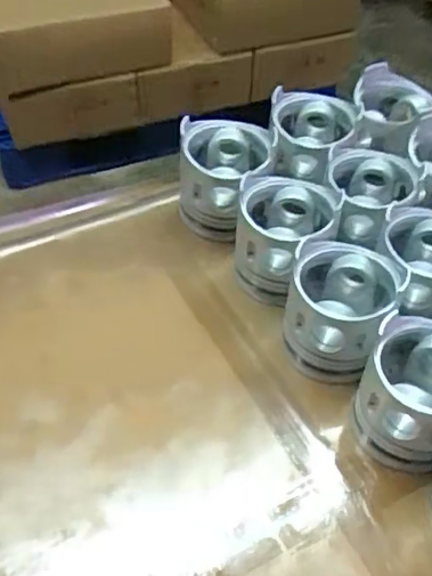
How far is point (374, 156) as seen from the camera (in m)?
0.767

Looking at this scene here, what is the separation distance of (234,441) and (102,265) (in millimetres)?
288

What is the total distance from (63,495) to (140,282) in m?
0.286

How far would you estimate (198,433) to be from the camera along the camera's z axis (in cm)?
62.4

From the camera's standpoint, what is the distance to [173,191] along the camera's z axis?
85.1 cm

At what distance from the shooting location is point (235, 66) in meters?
2.282

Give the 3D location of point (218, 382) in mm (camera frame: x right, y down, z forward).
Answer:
(2, 100, 676)

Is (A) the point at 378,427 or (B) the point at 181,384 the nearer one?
(A) the point at 378,427

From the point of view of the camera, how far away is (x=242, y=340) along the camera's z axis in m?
0.707

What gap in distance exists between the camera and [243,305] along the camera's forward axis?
2.402ft

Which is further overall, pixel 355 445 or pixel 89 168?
pixel 89 168

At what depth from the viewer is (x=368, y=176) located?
781 mm

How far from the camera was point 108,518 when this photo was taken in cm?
53.9

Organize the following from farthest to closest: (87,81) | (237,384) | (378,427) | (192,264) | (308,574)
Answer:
(87,81) → (192,264) → (237,384) → (378,427) → (308,574)

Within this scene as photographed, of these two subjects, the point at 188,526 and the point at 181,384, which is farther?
the point at 181,384

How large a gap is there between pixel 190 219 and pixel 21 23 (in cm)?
149.4

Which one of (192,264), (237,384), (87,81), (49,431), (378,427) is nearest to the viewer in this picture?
(378,427)

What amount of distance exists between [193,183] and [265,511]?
38.5cm

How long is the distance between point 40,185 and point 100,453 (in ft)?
5.909

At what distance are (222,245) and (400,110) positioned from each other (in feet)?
0.979

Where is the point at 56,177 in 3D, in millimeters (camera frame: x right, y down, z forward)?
(-523, -350, 2251)

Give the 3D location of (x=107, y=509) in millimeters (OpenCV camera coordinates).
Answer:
(-94, 192, 548)

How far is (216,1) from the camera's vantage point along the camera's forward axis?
2.107 m
